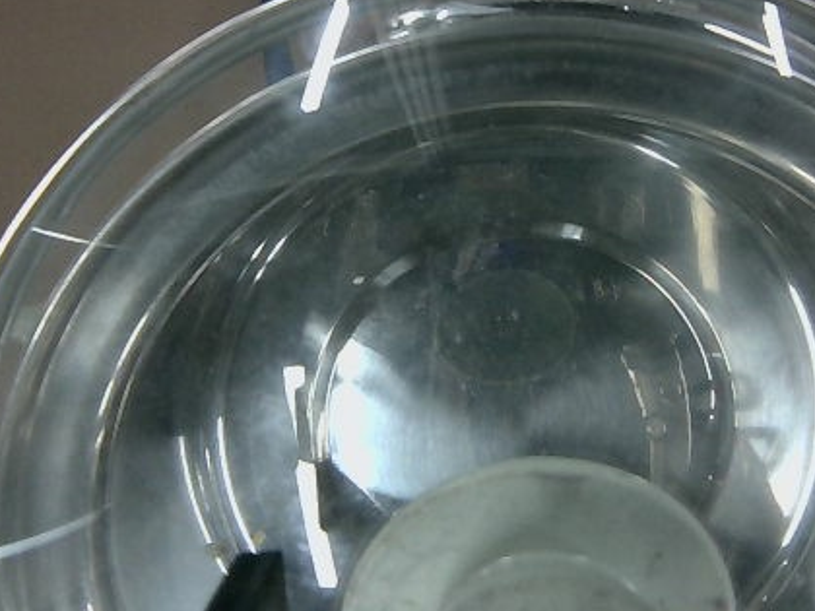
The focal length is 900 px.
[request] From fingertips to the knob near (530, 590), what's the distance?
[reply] 19 mm
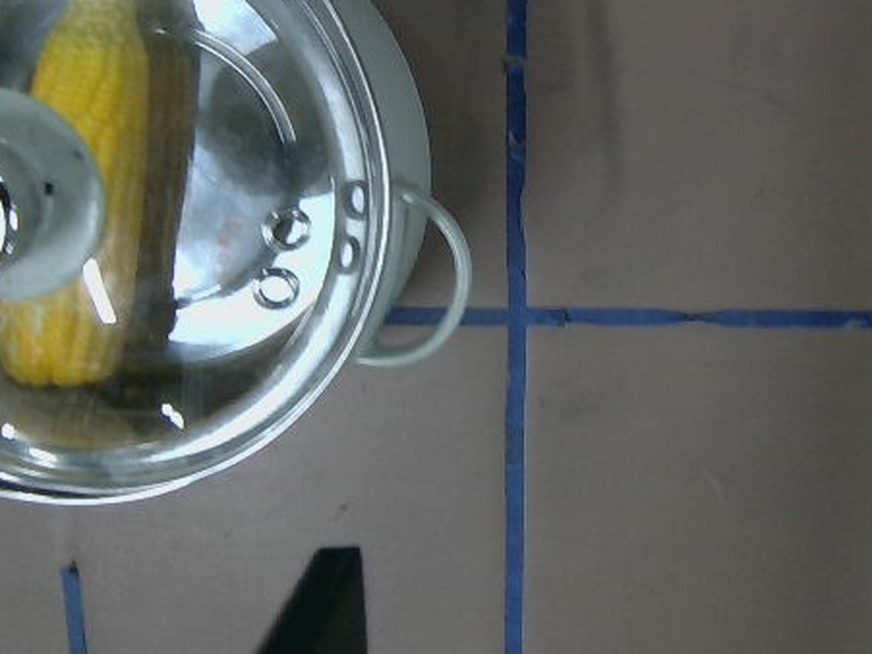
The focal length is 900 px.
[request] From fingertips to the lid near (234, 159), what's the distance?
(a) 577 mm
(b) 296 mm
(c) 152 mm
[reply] b
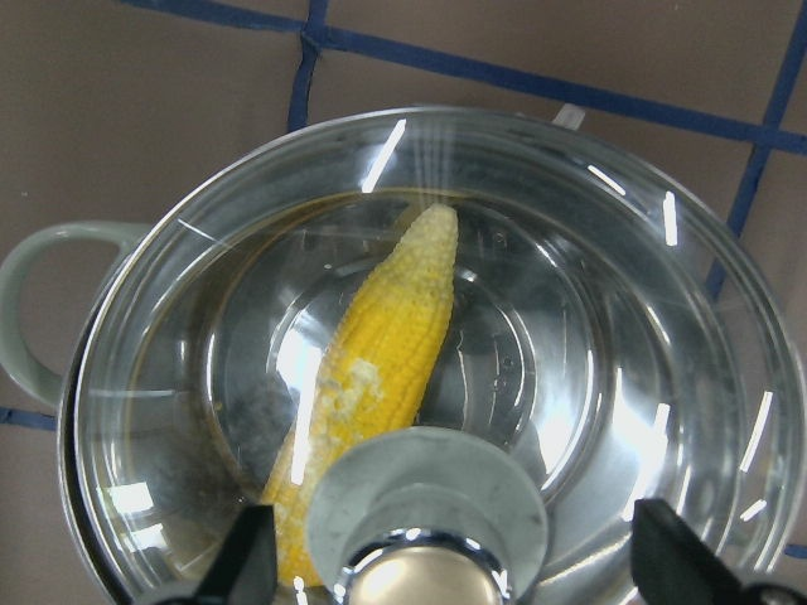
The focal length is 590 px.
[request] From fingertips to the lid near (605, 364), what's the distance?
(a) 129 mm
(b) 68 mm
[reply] a
